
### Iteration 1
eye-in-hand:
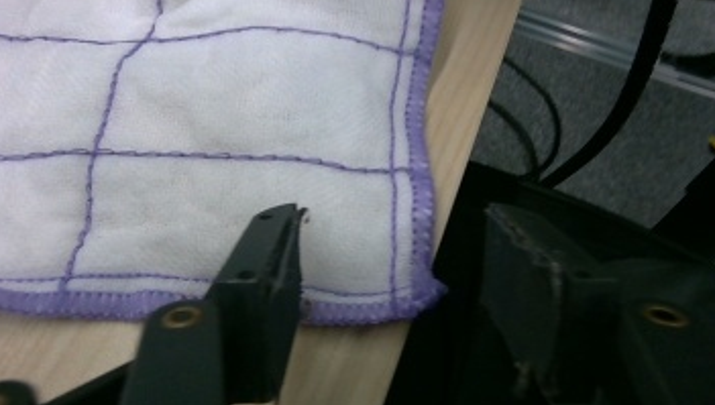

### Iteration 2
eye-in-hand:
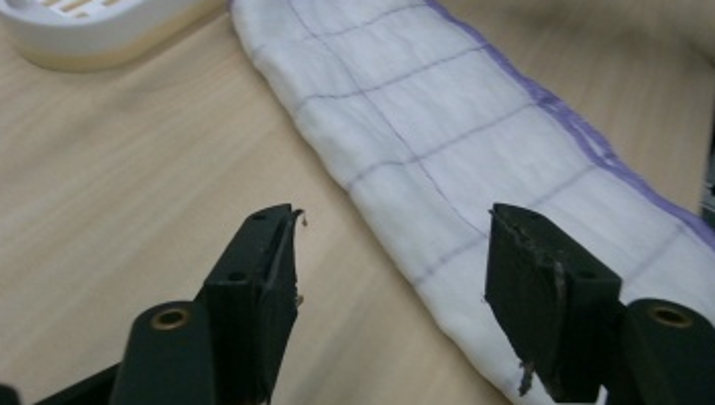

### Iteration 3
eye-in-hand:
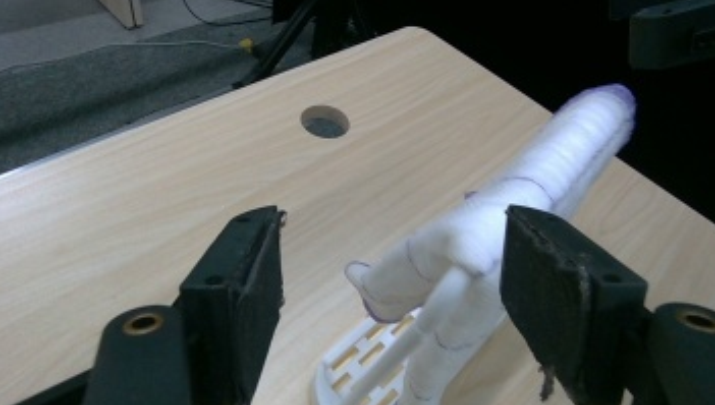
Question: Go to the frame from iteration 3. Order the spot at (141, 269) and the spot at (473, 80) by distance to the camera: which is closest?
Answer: The spot at (141, 269)

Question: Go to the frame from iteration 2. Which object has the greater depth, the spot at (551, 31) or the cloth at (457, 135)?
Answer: The spot at (551, 31)

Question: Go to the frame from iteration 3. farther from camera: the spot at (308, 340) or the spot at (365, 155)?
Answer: The spot at (365, 155)

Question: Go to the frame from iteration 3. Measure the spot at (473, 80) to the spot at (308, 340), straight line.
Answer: 39.1 centimetres

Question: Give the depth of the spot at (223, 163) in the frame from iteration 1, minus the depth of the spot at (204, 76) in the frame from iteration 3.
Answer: -128.1 centimetres

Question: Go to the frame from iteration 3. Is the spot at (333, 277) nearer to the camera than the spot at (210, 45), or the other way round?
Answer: The spot at (333, 277)

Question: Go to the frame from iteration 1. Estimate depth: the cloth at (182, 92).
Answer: 13.7 centimetres

